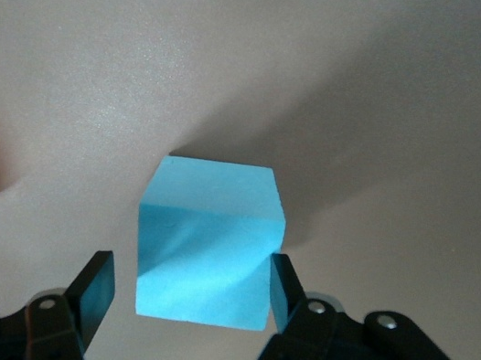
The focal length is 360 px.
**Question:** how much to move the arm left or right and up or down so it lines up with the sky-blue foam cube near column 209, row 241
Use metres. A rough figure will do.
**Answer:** 0.01 meters right; 0.02 meters up

